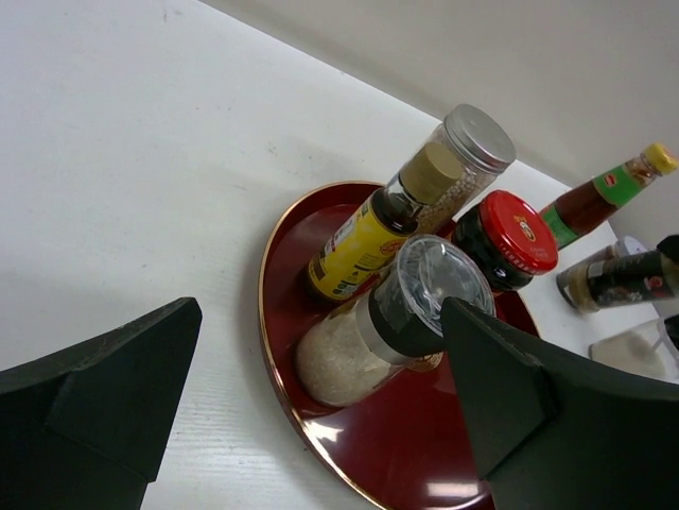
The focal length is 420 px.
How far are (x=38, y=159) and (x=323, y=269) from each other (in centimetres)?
21.1

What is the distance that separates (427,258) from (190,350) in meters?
0.122

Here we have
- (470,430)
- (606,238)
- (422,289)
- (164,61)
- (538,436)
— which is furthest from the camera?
(606,238)

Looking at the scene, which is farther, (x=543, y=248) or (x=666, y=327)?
(x=666, y=327)

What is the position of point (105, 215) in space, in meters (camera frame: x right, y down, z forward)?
(-0.157, -0.032, 0.285)

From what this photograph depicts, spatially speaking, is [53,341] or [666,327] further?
[666,327]

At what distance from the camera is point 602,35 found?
0.561m

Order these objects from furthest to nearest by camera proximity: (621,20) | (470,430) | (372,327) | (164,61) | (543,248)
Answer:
(621,20), (164,61), (543,248), (372,327), (470,430)

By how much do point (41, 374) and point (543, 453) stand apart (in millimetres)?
98

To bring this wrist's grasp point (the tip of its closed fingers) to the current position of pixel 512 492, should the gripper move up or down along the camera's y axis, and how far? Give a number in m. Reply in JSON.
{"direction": "down", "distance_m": 0.035}

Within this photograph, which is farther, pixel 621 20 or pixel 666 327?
pixel 621 20

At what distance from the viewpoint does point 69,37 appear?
354 mm

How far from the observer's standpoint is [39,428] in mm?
71

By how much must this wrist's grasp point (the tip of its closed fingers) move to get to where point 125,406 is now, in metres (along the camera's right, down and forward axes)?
(-0.045, 0.019, -0.050)

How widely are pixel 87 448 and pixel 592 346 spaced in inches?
22.05

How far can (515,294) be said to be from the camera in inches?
17.29

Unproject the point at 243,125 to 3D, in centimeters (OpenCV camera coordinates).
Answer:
(-8.6, -13.2, 40.4)

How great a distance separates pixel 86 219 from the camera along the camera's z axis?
277mm

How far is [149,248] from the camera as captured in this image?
0.289 m

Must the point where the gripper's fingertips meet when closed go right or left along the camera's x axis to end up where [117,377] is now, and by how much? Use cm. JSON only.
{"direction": "left", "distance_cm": 4.5}

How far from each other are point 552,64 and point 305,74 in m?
0.367

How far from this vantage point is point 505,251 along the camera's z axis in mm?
260

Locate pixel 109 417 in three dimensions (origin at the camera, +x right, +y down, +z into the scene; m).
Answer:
(-0.050, 0.035, 0.093)

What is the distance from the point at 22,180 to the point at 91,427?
10.03 inches

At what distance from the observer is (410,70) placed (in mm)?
598

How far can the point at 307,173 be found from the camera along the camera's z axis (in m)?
0.414

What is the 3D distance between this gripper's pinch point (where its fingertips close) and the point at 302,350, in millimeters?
141
